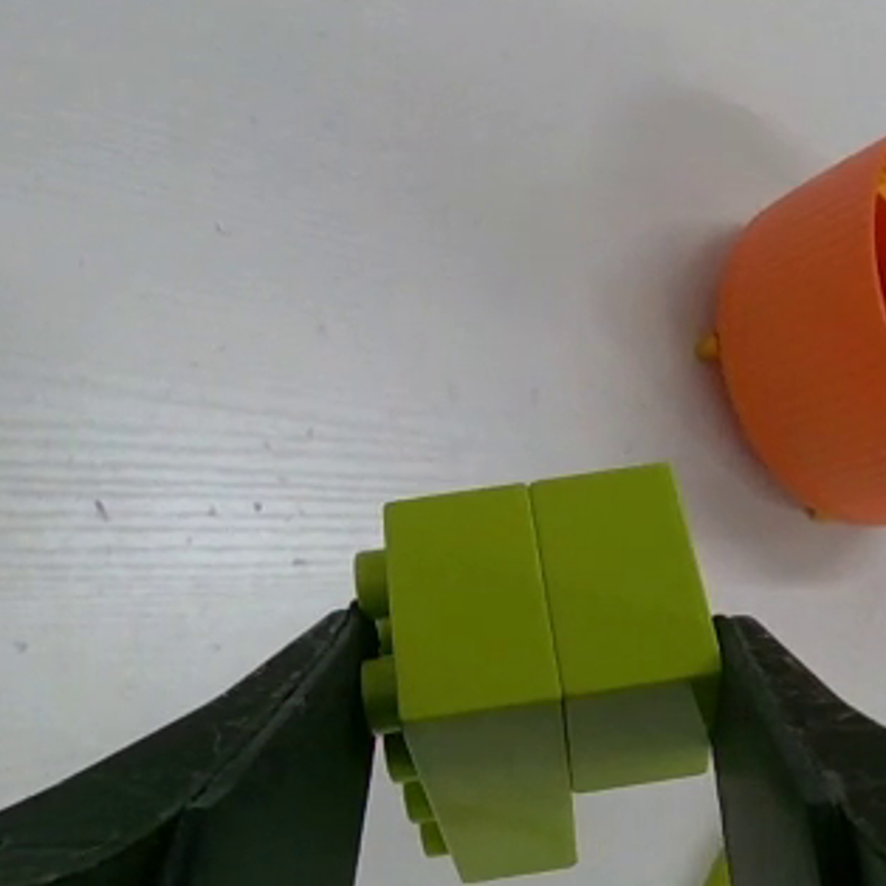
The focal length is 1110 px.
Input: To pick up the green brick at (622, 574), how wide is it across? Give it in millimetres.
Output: 19mm.
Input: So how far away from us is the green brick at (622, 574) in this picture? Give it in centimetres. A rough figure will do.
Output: 14cm.
